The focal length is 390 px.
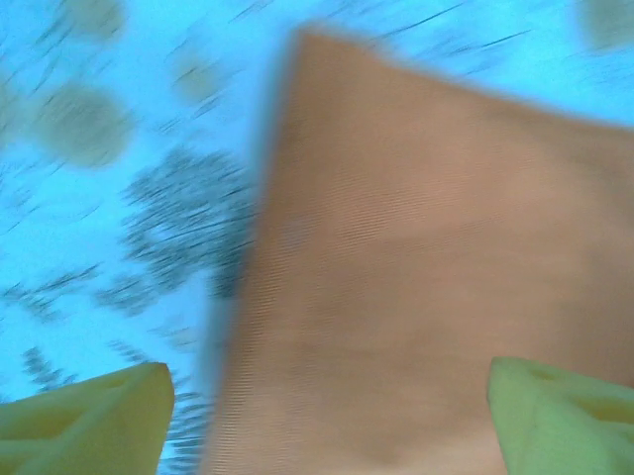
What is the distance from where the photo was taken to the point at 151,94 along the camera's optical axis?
0.461 ft

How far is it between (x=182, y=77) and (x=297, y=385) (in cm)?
14.4

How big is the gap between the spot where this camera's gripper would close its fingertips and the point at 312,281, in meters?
0.085

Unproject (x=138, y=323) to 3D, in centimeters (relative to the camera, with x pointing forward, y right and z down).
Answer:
(15.7, -7.5, 3.5)

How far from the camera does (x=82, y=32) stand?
13.0 cm

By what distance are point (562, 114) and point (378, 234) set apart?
4.77 inches

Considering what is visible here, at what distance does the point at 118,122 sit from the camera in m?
0.139

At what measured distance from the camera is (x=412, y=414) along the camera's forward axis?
0.703 feet

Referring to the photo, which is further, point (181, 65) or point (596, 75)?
point (596, 75)

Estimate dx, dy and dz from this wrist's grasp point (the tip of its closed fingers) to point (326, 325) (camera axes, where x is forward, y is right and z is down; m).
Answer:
(0.091, 0.001, 0.007)

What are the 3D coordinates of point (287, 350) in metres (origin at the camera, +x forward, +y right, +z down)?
(0.181, -0.015, 0.053)

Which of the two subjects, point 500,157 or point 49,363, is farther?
point 500,157

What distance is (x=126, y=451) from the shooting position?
0.076 m

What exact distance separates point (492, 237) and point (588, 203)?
7.0cm

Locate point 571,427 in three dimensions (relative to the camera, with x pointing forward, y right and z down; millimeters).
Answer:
(63, 41, 31)

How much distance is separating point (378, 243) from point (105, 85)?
0.421ft

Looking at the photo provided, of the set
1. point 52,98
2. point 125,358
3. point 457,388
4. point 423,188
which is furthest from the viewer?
point 457,388

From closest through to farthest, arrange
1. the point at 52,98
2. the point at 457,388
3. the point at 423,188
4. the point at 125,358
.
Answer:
the point at 52,98, the point at 125,358, the point at 423,188, the point at 457,388

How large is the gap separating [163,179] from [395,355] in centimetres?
14.1

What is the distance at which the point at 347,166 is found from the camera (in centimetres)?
17.1

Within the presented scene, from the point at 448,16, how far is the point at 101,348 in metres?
0.205

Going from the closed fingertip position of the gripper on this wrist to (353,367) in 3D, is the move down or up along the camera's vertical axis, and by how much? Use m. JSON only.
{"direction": "down", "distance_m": 0.031}

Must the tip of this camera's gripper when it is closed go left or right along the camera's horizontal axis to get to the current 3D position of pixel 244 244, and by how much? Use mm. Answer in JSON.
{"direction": "left", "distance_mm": 34}

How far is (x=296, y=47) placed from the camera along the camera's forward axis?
15.3 cm

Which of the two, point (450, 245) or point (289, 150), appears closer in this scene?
point (289, 150)

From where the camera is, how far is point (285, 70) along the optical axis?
6.05 inches

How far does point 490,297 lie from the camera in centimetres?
21.4
